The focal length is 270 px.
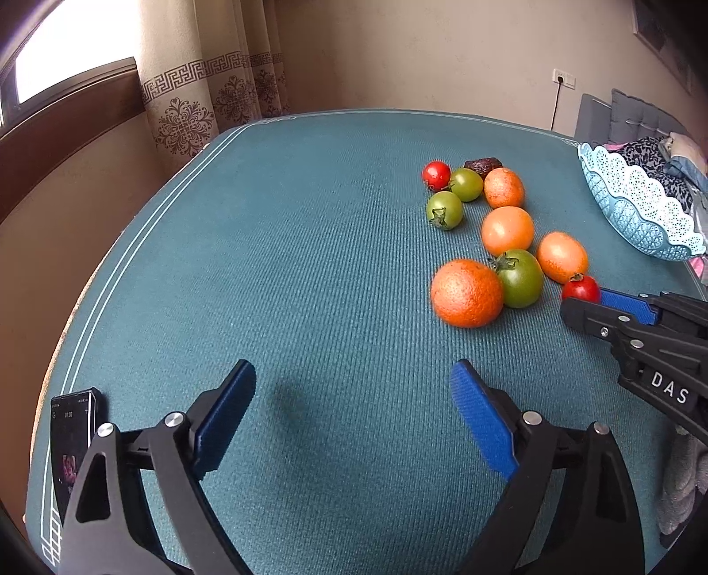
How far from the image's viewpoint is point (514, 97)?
1.010 m

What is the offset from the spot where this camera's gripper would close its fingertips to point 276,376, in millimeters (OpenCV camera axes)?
(-38, 9, 1)

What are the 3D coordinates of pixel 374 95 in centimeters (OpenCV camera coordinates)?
(12.2, -99.1, 112.8)

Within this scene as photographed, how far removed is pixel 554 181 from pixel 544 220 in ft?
0.389

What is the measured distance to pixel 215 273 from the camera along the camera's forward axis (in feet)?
0.587

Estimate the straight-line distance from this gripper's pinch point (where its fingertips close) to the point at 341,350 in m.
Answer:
0.010

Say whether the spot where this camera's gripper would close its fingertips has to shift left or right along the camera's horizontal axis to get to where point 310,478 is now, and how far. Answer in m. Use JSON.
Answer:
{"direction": "left", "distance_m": 0.018}

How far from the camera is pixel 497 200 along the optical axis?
7.74 inches

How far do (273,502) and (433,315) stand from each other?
13.0cm

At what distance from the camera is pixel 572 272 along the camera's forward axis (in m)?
0.139

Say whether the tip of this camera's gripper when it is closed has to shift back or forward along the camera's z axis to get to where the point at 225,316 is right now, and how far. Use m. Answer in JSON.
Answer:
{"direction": "forward", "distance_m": 0.024}

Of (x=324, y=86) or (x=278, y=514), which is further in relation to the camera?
(x=324, y=86)

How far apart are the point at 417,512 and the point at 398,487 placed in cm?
1.6

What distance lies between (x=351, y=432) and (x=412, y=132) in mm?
381

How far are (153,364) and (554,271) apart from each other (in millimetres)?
272

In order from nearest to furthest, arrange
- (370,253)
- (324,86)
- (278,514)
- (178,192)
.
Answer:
(278,514), (370,253), (178,192), (324,86)

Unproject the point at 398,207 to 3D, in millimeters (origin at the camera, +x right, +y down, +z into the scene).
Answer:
(40, -68, 215)

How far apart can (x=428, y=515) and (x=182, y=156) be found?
2.263 feet

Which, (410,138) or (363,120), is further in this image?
(363,120)

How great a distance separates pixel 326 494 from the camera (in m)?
0.095

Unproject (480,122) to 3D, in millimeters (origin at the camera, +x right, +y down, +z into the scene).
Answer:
(246, -319, 403)

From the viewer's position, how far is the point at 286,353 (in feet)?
0.456

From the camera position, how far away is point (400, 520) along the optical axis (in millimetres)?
85

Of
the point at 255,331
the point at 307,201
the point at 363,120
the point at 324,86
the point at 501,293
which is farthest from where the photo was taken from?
the point at 324,86

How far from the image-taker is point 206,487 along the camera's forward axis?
93 millimetres

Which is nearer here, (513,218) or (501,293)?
(501,293)

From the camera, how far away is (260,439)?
11.1cm
